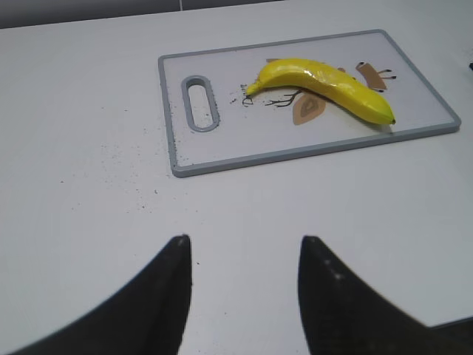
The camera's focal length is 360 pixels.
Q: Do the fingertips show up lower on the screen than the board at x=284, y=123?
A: Yes.
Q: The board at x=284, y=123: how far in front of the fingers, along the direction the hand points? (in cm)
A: Around 34.6 cm.
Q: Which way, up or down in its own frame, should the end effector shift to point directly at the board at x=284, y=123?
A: Down.
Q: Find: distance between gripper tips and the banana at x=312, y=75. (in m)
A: Around 0.385 m.
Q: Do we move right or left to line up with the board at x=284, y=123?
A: Right.
